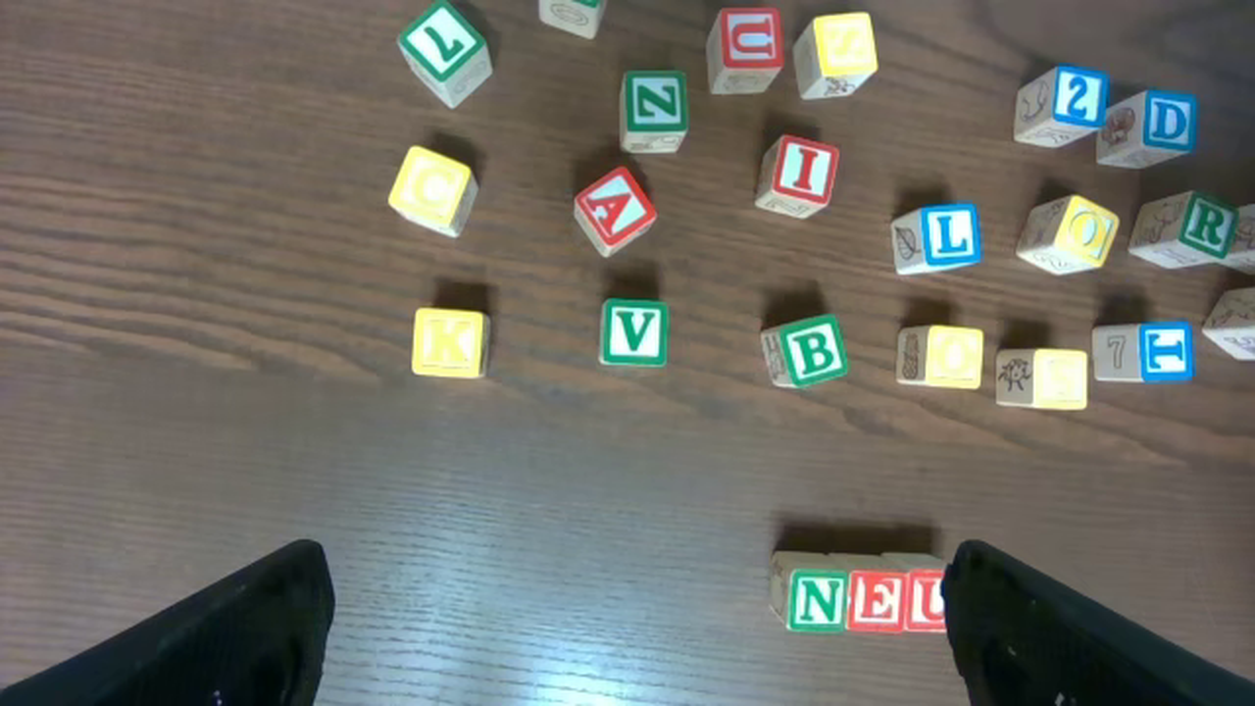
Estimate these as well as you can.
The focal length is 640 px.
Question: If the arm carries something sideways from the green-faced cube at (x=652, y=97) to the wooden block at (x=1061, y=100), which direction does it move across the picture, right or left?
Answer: right

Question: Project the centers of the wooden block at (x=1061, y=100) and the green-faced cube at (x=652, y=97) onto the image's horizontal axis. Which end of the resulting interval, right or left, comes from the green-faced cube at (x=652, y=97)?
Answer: left

